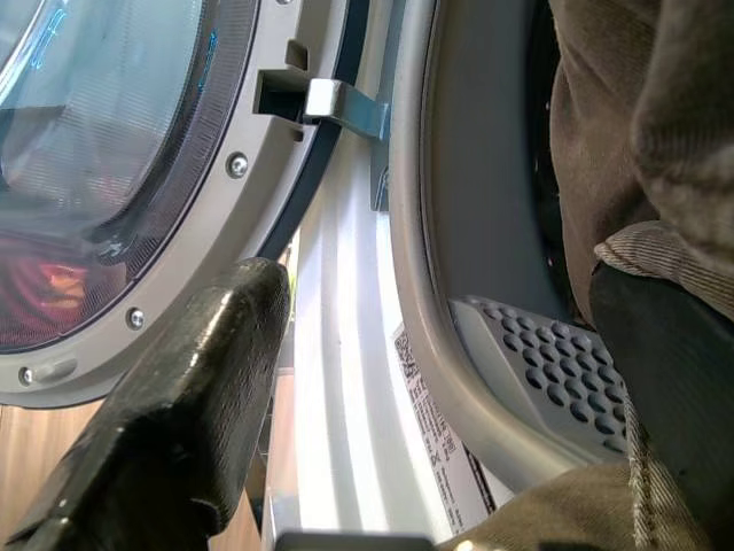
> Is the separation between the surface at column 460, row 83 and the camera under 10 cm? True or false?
false
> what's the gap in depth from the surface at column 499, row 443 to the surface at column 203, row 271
6.4 cm
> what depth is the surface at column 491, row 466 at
15.6 cm
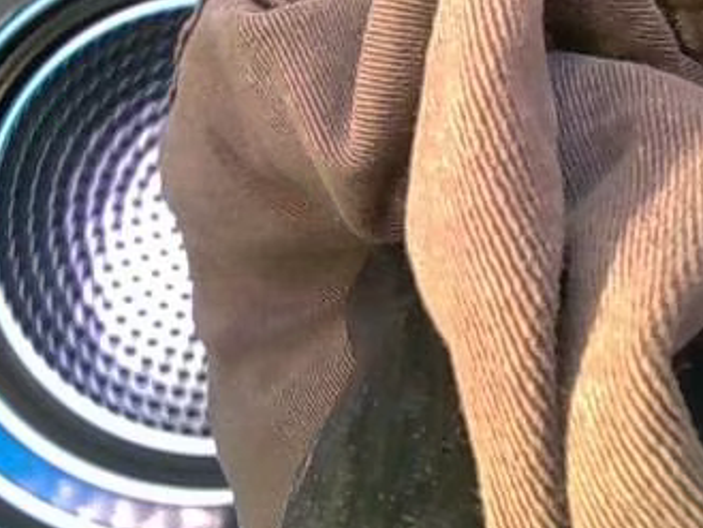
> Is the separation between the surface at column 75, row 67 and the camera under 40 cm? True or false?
false
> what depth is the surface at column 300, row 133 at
8.2 cm
